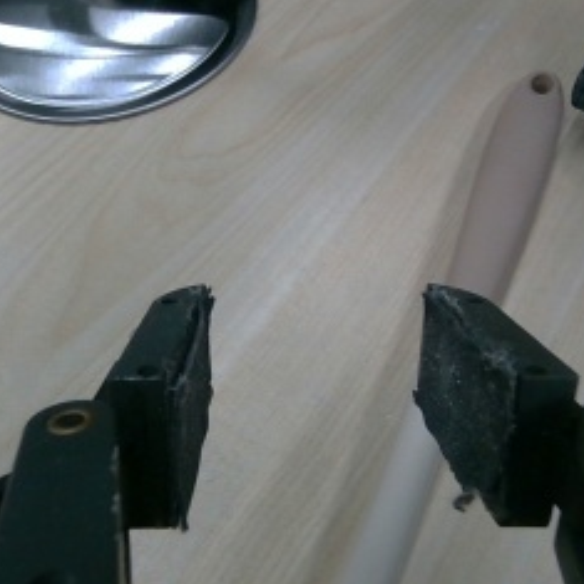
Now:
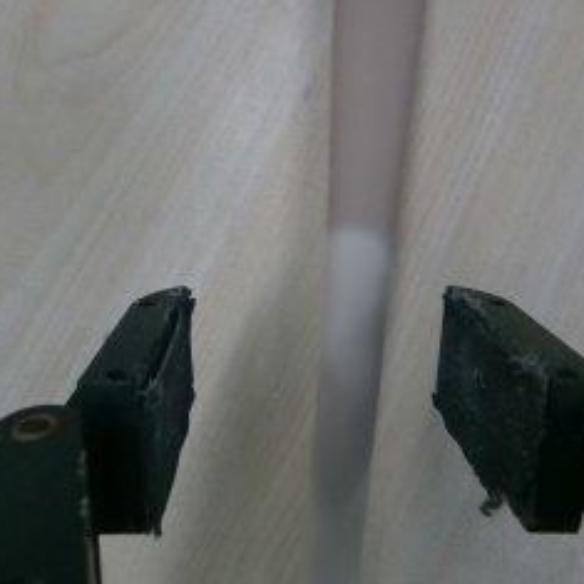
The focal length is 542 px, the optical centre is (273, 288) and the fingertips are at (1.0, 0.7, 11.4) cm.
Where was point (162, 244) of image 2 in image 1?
[244, 282]
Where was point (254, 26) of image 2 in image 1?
[333, 154]
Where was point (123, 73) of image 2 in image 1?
[237, 169]
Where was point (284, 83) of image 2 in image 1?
[349, 191]
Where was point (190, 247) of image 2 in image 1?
[264, 286]
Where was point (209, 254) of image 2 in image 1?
[278, 293]
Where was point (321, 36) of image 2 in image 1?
[379, 166]
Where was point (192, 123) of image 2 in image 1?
[280, 206]
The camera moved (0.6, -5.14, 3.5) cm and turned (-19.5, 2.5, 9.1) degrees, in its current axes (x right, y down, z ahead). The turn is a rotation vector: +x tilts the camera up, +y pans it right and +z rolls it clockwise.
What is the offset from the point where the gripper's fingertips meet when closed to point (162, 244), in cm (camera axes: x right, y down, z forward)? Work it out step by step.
Same point in image 1: (244, 282)
Lens distortion: small
With the camera's turn undone = (244, 282) rotated by (19.5, -2.5, -9.1) degrees = (201, 97)
Shift in y = 97 - 244 = -147 px
Pixels from centre = 97 - 288 = -191 px
Depth = (focal length * move down - pixels from centre * move ahead) / shift = (542 * (-5.14) - (-191) * 3.5) / (-147) = (-2785.88 - (-668.5)) / (-147) = -2117.38 / (-147) = 14.4 cm
Right of the camera = (x - centre x) * depth / focal length = (162 - 273) * 14.4 / 542 = -2.9 cm
Down from the camera = (y - centre y) * depth / focal length = (244 - 288) * 14.4 / 542 = -1.2 cm
From the fingertips = (right, down, depth) - fingertips = (-2.9, -1.2, 14.4) - (1.0, 0.7, 11.4) = (-3.9, -1.9, 3.0) cm
If I closed now, would that point be between the fingertips? no
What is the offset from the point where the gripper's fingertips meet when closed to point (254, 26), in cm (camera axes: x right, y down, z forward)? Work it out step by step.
Same point in image 1: (333, 154)
Lens distortion: small
With the camera's turn undone = (333, 154) rotated by (19.5, -2.5, -9.1) degrees = (275, -75)
Shift in y = -75 - 26 = -101 px
Pixels from centre = -75 - 288 = -363 px
Depth = (focal length * move down - pixels from centre * move ahead) / shift = (542 * (-5.14) - (-363) * 3.5) / (-101) = (-2785.88 - (-1270.5)) / (-101) = -1515.38 / (-101) = 15.0 cm
Right of the camera = (x - centre x) * depth / focal length = (254 - 273) * 15.0 / 542 = -0.5 cm
Down from the camera = (y - centre y) * depth / focal length = (26 - 288) * 15.0 / 542 = -7.3 cm
From the fingertips = (right, down, depth) - fingertips = (-0.5, -7.3, 15.0) - (1.0, 0.7, 11.4) = (-1.5, -8.0, 3.6) cm
If I closed now, would that point be between the fingertips? no
